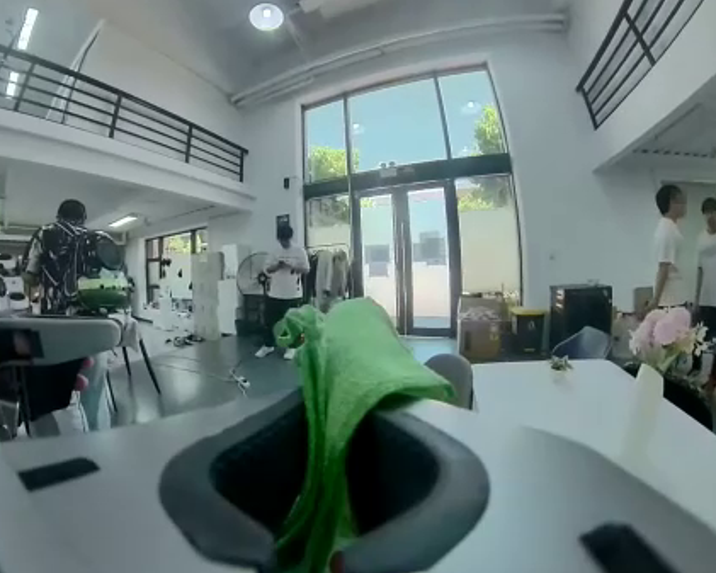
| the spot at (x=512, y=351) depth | 117.3 in |
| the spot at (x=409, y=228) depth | 150.6 in |
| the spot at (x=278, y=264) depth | 117.1 in |
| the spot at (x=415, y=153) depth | 144.8 in |
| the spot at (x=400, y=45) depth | 117.3 in |
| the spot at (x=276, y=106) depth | 158.6 in |
